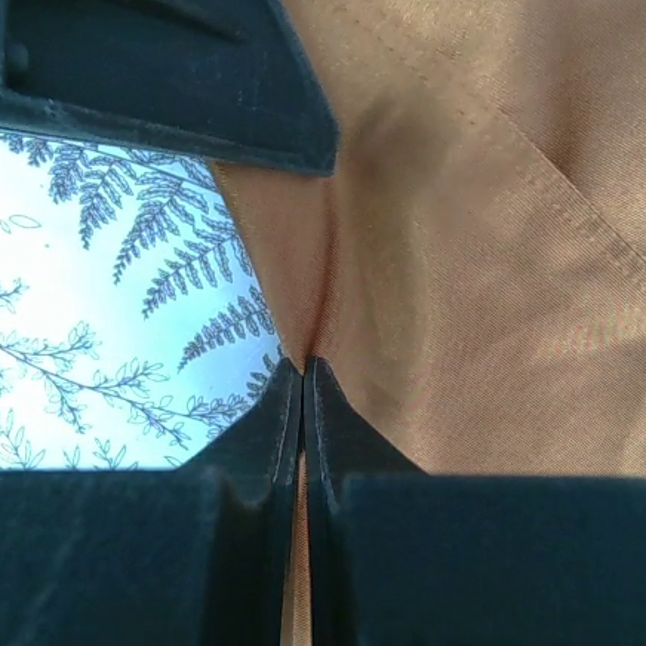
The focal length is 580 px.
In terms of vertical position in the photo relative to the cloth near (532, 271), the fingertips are further down.
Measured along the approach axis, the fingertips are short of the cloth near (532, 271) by 26 mm.
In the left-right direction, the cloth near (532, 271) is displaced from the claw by 62 mm to the right.
